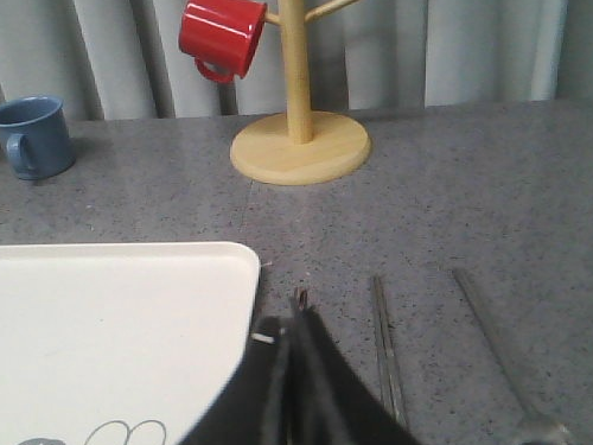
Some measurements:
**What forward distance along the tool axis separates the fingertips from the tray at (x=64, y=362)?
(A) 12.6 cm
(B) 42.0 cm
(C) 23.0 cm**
C

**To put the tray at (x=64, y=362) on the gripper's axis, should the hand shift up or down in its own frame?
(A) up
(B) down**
B

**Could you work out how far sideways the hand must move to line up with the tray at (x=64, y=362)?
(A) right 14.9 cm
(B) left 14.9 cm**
B

